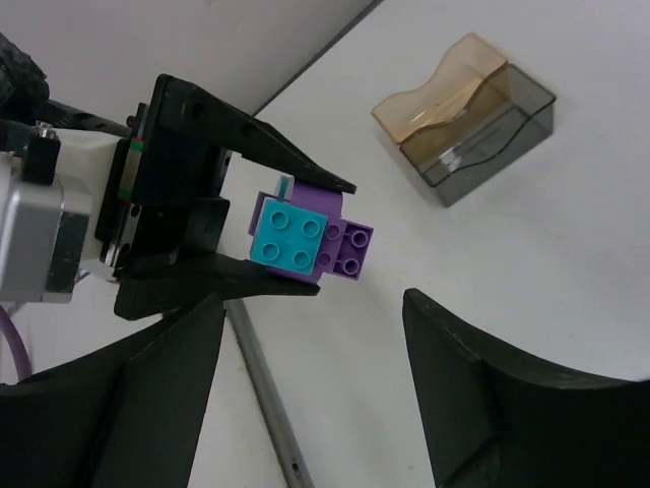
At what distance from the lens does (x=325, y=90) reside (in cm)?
69.8

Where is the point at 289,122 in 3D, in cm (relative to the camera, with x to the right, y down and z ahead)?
(-6.6, -22.2, 71.5)

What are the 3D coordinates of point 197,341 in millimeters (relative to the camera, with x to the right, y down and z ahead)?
(-39, 28, 121)

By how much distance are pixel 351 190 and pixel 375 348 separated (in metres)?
0.29

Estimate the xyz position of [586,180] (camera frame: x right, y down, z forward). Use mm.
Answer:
(283, -72, 433)

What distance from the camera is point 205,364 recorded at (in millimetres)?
128

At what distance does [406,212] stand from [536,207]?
0.506ft

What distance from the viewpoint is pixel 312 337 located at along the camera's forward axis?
53.4cm

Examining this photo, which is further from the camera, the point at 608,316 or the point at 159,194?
the point at 608,316

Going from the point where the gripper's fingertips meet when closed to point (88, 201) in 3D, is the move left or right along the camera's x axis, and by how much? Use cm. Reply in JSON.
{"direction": "left", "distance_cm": 8.0}

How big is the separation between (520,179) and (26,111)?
0.47 meters

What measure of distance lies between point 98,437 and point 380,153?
0.56 m

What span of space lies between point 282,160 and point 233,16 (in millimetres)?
621

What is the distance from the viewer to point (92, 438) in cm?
6.7

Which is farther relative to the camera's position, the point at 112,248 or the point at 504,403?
the point at 112,248

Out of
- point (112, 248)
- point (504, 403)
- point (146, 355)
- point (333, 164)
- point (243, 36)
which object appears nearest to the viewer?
point (504, 403)

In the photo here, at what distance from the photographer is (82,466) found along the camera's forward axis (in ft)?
0.22

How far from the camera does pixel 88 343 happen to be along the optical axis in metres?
0.78

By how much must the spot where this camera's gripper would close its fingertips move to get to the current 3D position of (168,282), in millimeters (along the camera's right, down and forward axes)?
(-76, -1, 55)

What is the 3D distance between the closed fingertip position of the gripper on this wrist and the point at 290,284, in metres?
0.10

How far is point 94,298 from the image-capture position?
0.82 m

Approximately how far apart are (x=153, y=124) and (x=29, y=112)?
72 mm

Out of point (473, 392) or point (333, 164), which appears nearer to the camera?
point (473, 392)

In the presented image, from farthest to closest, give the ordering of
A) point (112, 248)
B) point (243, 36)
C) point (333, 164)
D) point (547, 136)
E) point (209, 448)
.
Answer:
1. point (243, 36)
2. point (333, 164)
3. point (209, 448)
4. point (547, 136)
5. point (112, 248)

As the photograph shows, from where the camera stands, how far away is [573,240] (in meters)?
0.42

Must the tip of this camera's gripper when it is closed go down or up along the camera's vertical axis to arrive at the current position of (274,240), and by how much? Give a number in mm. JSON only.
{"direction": "up", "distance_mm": 22}

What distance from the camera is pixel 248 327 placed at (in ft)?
1.95
